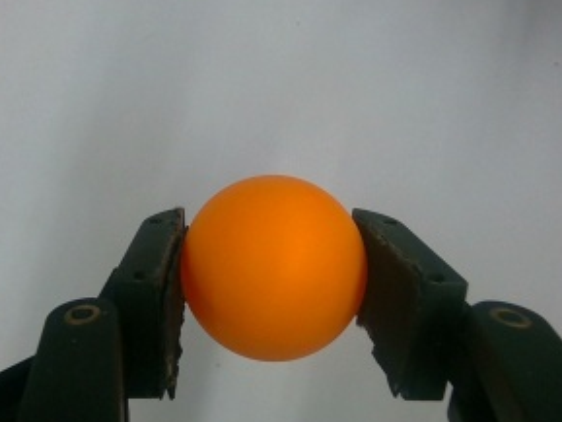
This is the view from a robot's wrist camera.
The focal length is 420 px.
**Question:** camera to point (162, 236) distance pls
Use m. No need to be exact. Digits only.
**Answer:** 0.09

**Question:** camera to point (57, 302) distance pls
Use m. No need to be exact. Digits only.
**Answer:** 0.22

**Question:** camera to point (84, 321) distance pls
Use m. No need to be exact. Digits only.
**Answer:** 0.06

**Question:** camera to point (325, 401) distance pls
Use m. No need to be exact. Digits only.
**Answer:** 0.21

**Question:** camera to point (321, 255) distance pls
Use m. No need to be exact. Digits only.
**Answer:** 0.08

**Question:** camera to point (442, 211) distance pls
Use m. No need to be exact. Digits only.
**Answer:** 0.23

